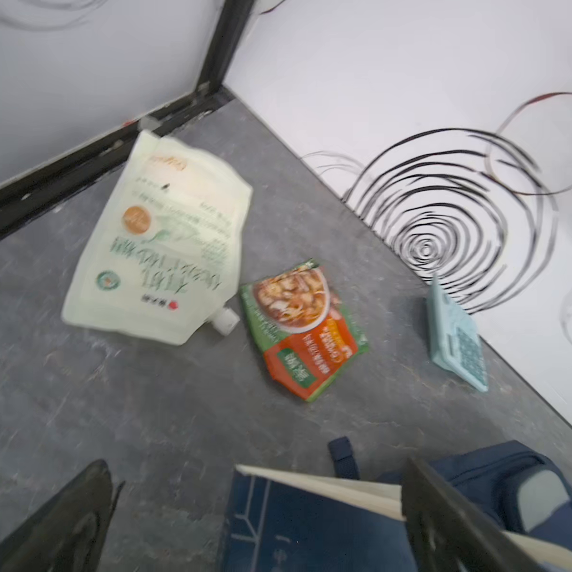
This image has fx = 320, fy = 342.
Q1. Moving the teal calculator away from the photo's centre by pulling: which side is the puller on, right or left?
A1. right

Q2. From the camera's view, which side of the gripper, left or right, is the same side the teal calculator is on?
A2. right

